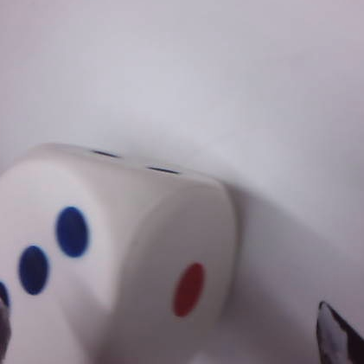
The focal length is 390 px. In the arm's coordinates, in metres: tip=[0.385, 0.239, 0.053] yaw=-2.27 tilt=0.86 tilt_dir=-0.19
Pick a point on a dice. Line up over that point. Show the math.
Dice: pixel (108, 252)
Going straight down, the gripper lands at: (285, 272)
Error right in the picture ~ -0.027 m
Error up in the picture ~ 0.012 m
Picture right, in the arm's axes = (cos(yaw), sin(yaw)) = (cos(-2.27), sin(-2.27)) = (-0.644, -0.765)
Picture up, in the arm's axes = (-sin(yaw), cos(yaw)) = (0.765, -0.644)
Move = error right * picture right + error up * picture up = -0.027 * (-0.644, -0.765) + 0.012 * (0.765, -0.644) = (0.027, 0.013) m
New position = tip + move = (0.385, 0.239) + (0.027, 0.013) = (0.412, 0.252) m
Distance to move = sqrt(0.027**2 + 0.013**2) = 0.030 m
Lined up already (within 0.02 m)? 0.030 >= 0.02, so no
